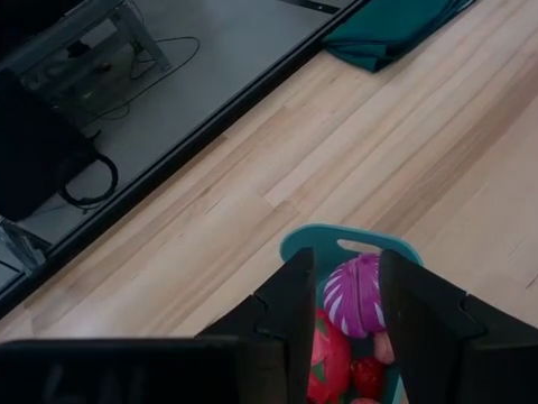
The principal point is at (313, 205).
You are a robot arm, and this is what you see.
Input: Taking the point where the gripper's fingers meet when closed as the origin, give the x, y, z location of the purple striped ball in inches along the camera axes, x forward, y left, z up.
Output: (4.4, -0.5, -1.3)
